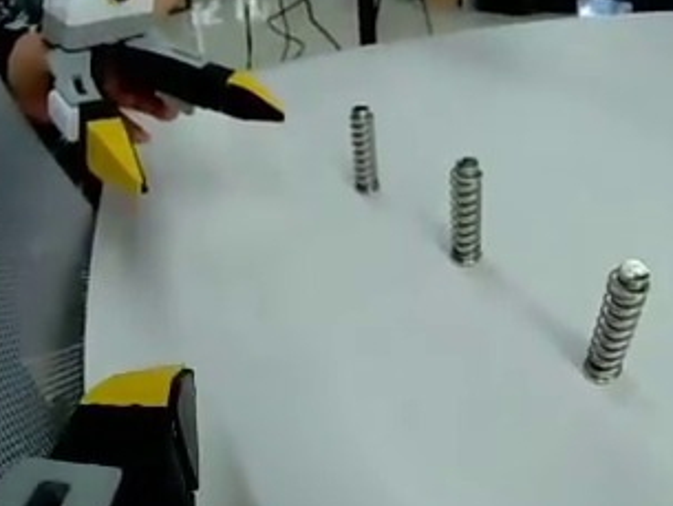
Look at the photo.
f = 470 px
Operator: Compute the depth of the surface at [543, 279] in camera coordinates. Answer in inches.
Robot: Its depth is about 8.8 inches.
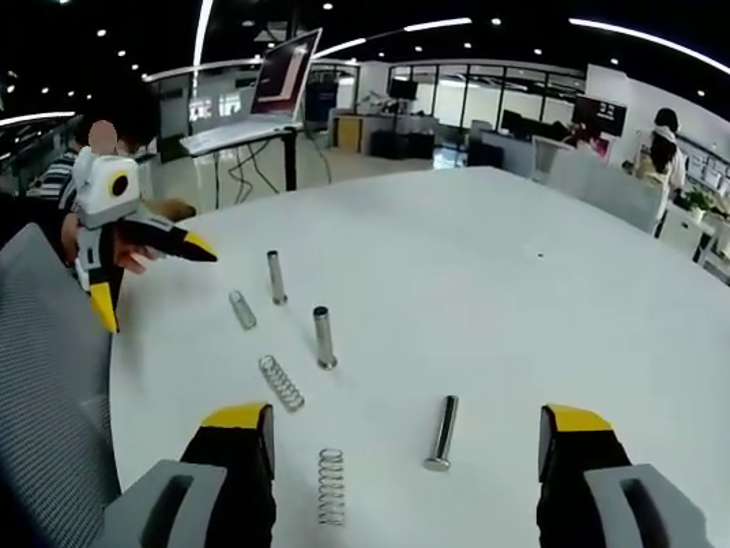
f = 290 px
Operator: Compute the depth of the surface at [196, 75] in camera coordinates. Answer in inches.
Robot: Its depth is about 148.2 inches.
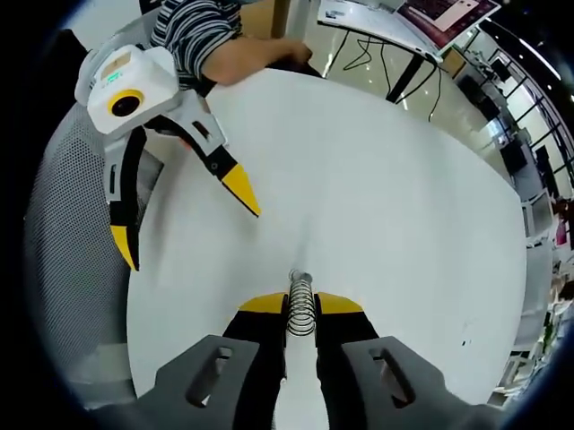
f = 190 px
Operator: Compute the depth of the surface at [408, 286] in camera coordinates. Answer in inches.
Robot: Its depth is about 8.4 inches.
